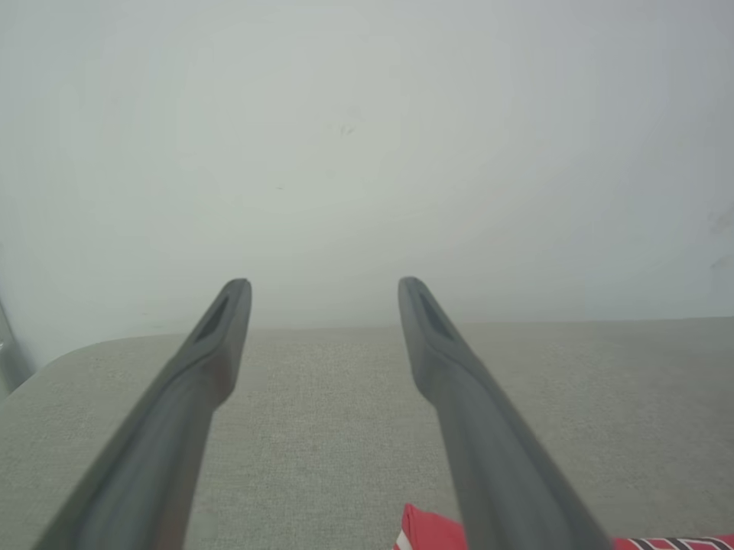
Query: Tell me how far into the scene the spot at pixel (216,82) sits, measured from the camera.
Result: 0.543 metres or so.
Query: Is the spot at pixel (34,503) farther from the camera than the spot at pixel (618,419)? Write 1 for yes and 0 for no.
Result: 0
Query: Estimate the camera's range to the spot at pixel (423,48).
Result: It's roughly 0.558 metres from the lens.
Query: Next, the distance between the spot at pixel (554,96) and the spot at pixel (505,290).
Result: Close to 0.342 metres.
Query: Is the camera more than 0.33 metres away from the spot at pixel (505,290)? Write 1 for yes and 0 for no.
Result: 1
